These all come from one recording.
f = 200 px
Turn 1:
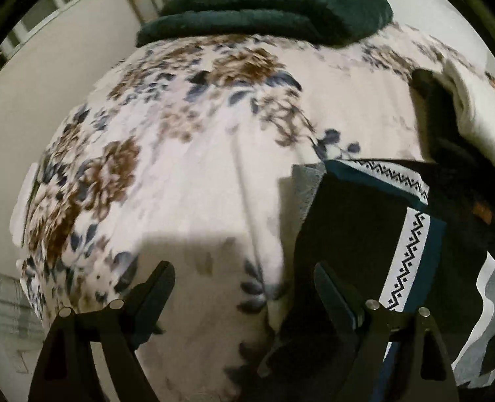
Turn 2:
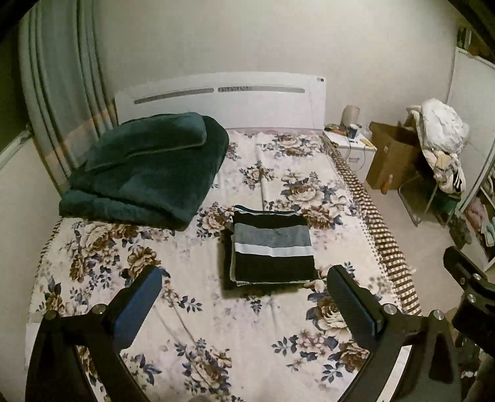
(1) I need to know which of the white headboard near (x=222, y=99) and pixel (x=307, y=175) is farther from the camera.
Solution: white headboard near (x=222, y=99)
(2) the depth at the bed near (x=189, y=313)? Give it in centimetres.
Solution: 55.1
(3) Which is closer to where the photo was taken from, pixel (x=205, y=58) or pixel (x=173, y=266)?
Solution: pixel (x=173, y=266)
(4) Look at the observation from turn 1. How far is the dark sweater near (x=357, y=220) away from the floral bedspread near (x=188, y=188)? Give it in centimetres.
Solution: 16.8
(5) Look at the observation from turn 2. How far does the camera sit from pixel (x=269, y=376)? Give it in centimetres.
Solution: 40.2
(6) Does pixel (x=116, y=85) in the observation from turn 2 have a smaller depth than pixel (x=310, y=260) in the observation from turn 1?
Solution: nope
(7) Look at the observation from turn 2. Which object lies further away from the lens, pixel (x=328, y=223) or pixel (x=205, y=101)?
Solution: pixel (x=205, y=101)
